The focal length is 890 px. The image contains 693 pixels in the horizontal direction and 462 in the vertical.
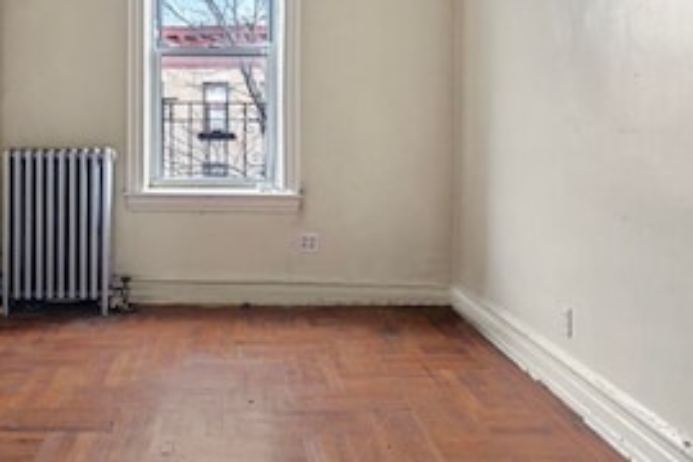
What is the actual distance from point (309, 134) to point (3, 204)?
5.47ft

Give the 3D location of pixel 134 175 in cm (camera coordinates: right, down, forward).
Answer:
(-116, -30, 475)

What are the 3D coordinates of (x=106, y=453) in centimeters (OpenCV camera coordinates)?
(-73, 67, 270)

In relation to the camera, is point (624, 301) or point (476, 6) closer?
point (624, 301)

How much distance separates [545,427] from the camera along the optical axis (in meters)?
3.15

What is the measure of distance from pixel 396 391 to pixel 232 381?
62 centimetres

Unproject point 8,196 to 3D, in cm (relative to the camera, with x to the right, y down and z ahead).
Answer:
(-175, -17, 445)

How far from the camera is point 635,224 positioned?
2882 millimetres

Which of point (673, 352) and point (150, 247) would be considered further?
point (150, 247)

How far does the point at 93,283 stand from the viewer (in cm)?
455

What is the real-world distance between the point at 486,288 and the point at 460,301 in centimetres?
37

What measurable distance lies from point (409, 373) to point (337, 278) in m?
1.33

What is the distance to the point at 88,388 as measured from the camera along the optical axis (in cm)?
332

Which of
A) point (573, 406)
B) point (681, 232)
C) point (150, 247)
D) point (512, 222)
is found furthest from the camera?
point (150, 247)

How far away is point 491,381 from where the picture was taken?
3657mm

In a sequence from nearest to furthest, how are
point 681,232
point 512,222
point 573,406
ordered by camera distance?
point 681,232 < point 573,406 < point 512,222

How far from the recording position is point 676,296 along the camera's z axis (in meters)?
2.64

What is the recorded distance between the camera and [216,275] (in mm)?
4898

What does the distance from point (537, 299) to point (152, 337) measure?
171 cm

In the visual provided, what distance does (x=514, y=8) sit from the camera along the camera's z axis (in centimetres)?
396

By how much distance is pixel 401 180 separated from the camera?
4.93 meters

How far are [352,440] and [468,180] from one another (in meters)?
2.12

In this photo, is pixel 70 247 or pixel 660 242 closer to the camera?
pixel 660 242
